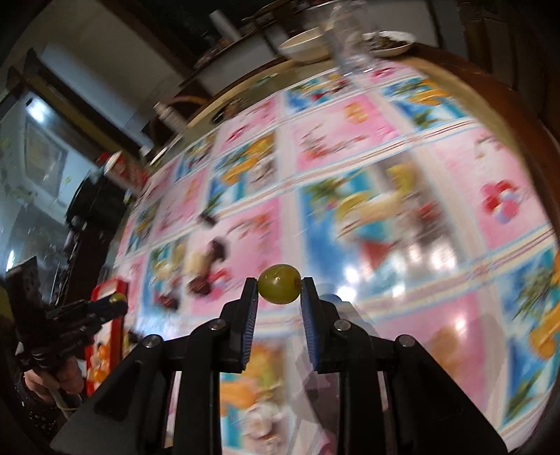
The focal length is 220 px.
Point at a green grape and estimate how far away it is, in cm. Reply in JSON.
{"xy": [280, 280], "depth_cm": 11.7}
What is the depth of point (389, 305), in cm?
13.2
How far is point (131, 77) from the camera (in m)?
1.096
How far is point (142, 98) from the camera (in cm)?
129.1
